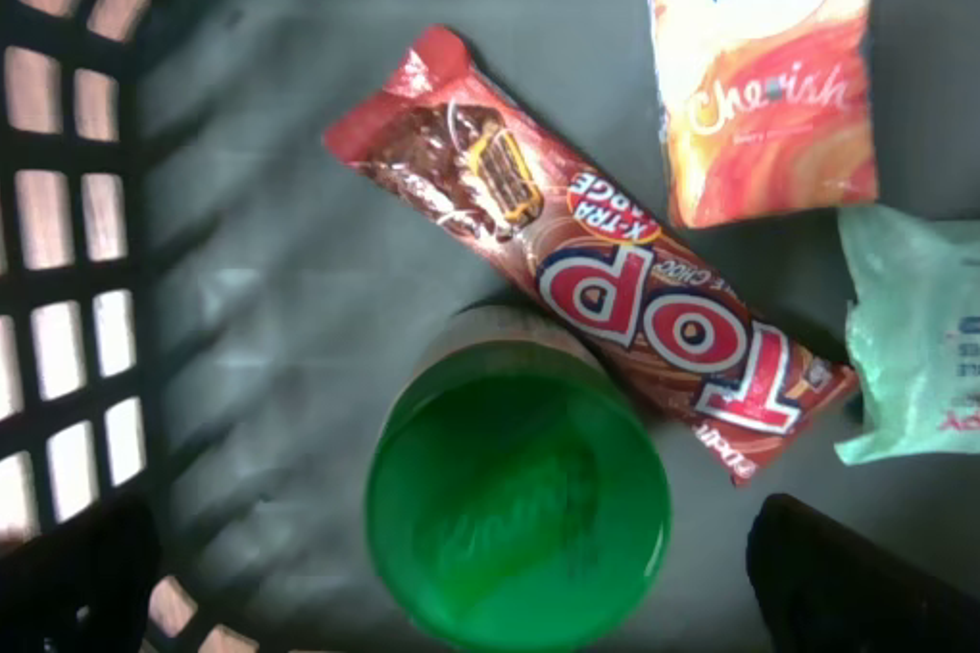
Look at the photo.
Is the round container at (x=517, y=490) less than 5.7 cm from where the fingers end?
1) No 2) Yes
2)

